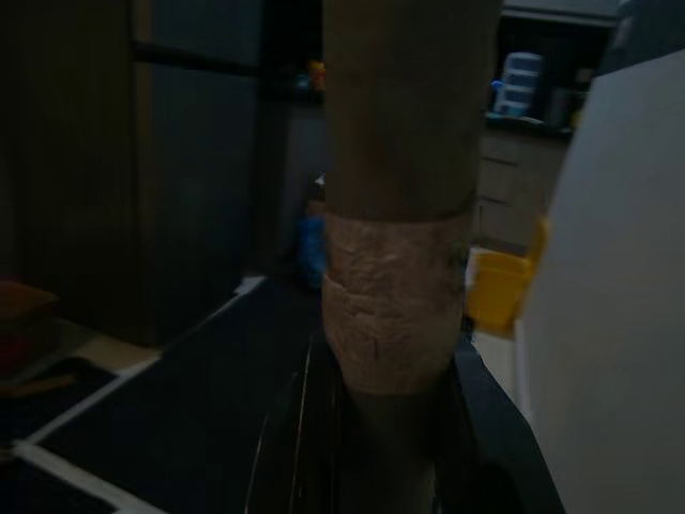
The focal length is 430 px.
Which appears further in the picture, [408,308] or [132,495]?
[132,495]

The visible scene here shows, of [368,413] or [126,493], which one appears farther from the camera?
[126,493]

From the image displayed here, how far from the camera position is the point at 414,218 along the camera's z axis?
62 mm

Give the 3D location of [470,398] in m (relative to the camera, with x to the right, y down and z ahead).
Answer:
(0.020, 0.023, 0.068)

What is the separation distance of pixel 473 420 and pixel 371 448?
0.022m

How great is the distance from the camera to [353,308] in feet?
0.223

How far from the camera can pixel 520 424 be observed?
6.8 cm

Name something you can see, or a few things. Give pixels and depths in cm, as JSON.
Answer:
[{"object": "grip", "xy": [396, 311], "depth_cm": 6.6}]

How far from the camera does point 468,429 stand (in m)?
0.065

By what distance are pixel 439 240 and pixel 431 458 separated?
43 mm

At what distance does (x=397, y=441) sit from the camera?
77 mm

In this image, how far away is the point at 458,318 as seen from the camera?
0.235 ft

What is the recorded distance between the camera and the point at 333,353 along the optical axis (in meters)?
0.076

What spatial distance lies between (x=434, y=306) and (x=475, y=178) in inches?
0.80

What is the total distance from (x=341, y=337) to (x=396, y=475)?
3.0cm

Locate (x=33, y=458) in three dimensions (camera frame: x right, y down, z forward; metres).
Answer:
(-0.681, 0.448, 0.967)

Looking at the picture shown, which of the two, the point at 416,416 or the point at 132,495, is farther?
the point at 132,495

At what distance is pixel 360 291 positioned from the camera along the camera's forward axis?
6.7 centimetres
